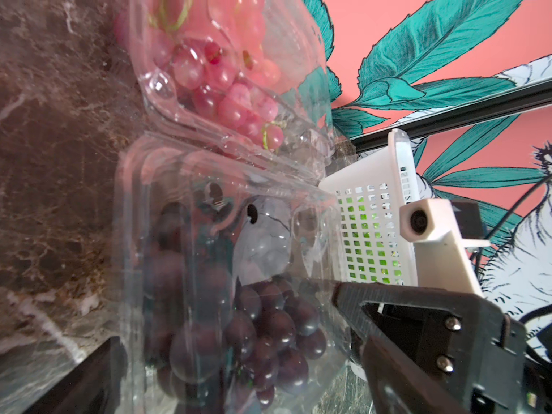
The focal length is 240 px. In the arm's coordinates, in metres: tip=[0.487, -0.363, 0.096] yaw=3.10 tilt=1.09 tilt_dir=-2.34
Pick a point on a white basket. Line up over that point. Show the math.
White basket: pixel (374, 186)
Spot straight below the gripper: (144, 326)
Offset right in the image: about 0.214 m
Offset up in the image: about 0.119 m
Image right, in the arm's axes = (cos(yaw), sin(yaw)) = (cos(3.10), sin(3.10)) = (-0.999, 0.042)
Image up, in the arm's axes = (-sin(yaw), cos(yaw)) = (-0.042, -0.999)
Move = offset right * image right + offset up * image up = 0.214 * (-0.999, 0.042) + 0.119 * (-0.042, -0.999) = (-0.219, -0.110) m
New position = tip + move = (0.487, -0.363) + (-0.219, -0.110) = (0.268, -0.473) m
Distance to move = sqrt((-0.219)^2 + (-0.110)^2) = 0.245 m
Lined up before moving (within 0.02 m)? 0.245 >= 0.02, so no
